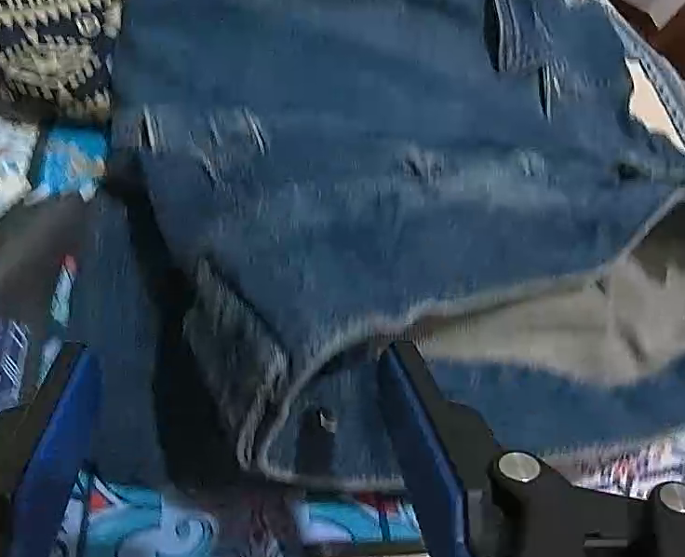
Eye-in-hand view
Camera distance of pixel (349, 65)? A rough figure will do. 0.27 meters
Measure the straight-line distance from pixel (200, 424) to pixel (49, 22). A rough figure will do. 0.20 meters
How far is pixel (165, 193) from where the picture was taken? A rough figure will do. 0.19 meters
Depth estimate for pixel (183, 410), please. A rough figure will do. 0.20 meters
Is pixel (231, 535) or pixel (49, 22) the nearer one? pixel (231, 535)
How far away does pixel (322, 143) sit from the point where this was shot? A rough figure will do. 0.23 meters
